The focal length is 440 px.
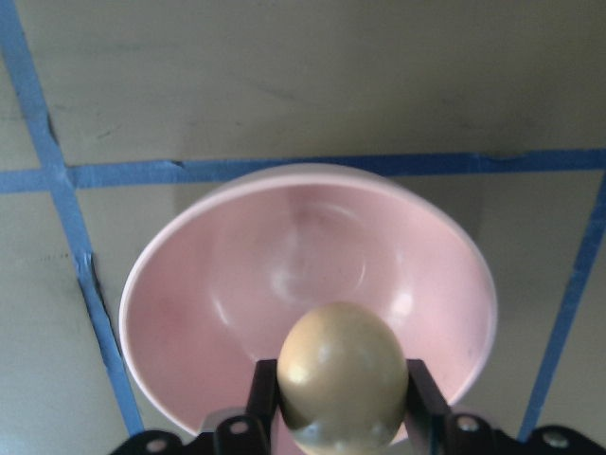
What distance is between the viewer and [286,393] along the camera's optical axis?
0.132m

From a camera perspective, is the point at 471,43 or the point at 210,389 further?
the point at 210,389

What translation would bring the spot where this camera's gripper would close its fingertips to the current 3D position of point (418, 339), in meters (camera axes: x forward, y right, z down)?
(0.033, 0.037, -0.009)

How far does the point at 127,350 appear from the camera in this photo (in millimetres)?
156

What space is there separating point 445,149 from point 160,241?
0.119 meters

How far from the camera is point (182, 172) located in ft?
0.598

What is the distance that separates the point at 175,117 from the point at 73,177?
0.052 metres

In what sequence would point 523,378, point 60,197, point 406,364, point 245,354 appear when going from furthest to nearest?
point 523,378 > point 245,354 > point 60,197 > point 406,364

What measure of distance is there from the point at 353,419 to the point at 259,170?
0.103 m

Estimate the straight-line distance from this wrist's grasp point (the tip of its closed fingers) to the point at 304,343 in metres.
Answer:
0.035

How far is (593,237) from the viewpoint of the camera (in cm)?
20.6

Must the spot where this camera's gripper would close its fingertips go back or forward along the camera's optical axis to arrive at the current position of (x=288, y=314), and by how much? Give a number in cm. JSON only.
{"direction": "forward", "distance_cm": 5.0}

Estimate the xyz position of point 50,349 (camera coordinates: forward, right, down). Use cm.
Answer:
(22.8, -13.4, 6.4)

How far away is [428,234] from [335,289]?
0.062 meters

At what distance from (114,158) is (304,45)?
0.089 meters

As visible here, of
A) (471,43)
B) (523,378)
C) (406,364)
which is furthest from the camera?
(523,378)

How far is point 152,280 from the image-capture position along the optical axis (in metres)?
0.155

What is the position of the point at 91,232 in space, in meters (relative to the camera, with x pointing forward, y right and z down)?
(0.195, -0.096, 0.003)

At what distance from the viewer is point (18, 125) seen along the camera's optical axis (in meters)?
0.171

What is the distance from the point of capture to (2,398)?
244mm

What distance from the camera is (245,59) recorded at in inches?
6.39

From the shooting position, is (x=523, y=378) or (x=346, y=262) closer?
(x=346, y=262)

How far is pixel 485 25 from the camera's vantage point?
0.160m

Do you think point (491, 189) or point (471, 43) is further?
point (491, 189)

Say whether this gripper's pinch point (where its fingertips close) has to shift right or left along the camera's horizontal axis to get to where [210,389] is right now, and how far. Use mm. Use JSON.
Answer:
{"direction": "left", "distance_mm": 54}

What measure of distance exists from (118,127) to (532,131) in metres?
0.167

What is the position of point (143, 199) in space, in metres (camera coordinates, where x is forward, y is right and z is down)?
(0.188, -0.070, -0.012)
